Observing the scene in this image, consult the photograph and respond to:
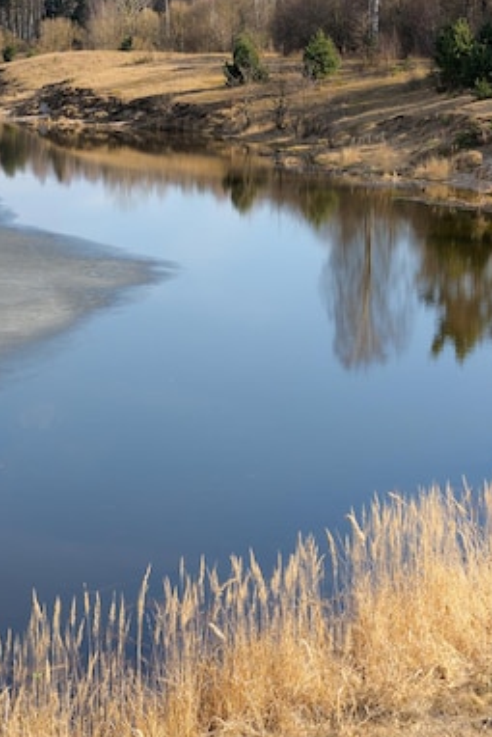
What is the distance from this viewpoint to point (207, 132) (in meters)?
53.1

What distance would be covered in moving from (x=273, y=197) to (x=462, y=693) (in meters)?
27.8

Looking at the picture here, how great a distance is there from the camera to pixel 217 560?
9.19 meters

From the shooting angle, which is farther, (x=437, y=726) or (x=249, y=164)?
(x=249, y=164)

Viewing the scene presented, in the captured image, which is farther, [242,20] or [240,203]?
[242,20]

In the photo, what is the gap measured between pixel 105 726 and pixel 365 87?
1732 inches

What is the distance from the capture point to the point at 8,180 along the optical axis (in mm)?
35870

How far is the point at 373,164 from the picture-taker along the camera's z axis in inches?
1524

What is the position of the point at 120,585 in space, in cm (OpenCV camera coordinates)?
(-98, 170, 874)

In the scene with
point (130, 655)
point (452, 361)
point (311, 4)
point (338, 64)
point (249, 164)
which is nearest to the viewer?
point (130, 655)

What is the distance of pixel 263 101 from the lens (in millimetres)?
52051

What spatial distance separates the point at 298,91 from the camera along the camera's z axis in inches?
1963

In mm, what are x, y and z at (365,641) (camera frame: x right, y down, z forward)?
(783, 1775, 7245)

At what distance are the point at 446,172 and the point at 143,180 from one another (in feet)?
33.8

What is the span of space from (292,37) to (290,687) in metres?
59.8

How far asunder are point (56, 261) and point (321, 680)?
1580cm

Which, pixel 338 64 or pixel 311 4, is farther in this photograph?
pixel 311 4

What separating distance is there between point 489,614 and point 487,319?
38.0 ft

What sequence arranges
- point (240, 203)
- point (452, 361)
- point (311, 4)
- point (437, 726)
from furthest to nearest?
point (311, 4) > point (240, 203) > point (452, 361) > point (437, 726)

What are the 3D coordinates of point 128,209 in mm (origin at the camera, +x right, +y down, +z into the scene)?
(-3349, -4532, 30857)

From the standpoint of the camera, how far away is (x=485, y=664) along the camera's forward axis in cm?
700

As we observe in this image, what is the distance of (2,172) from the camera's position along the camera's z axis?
38033 mm

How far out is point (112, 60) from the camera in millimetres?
74038
